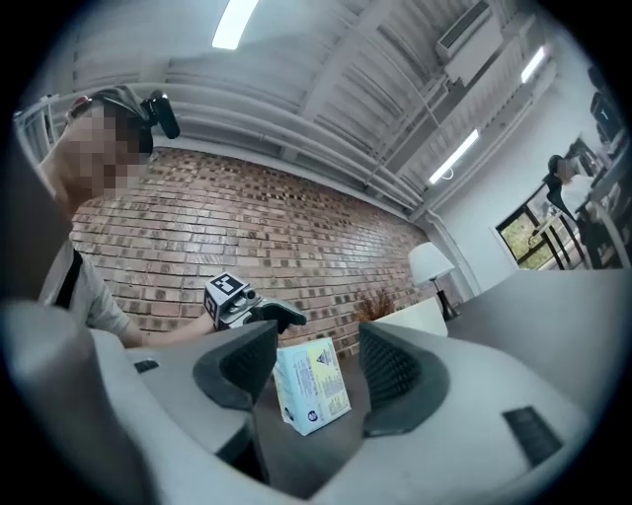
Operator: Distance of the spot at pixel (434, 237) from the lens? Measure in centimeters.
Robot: 292.9 cm
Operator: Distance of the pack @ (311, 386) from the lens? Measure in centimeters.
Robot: 16.6 cm
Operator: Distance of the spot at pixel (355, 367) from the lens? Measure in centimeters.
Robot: 43.4 cm
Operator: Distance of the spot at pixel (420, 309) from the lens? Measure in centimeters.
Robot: 32.2 cm
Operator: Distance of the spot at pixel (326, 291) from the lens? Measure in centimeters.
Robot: 85.7 cm
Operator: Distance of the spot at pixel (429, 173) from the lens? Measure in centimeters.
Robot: 234.9 cm
